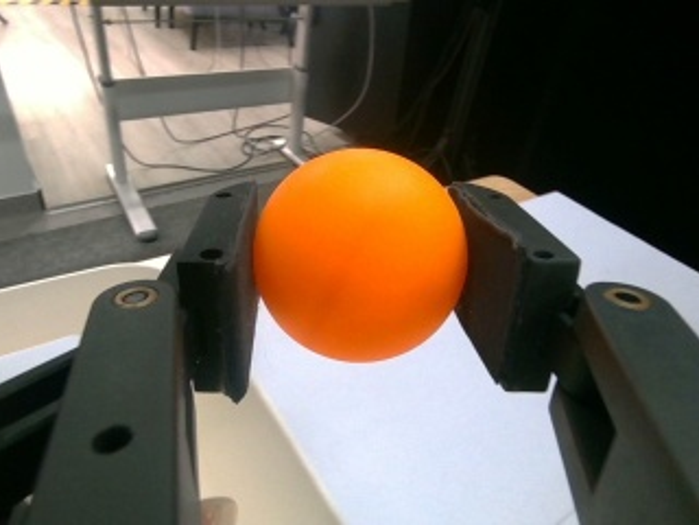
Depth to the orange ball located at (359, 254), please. About 0.09 metres.
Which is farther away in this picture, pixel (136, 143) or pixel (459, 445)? Pixel (136, 143).
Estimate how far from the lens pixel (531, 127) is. About 1.55 metres.
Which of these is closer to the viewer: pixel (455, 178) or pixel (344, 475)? Pixel (344, 475).
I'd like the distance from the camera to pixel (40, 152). About 1.94 metres.
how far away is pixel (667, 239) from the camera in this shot About 1.27 metres.
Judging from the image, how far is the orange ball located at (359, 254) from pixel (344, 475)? About 0.27 metres.
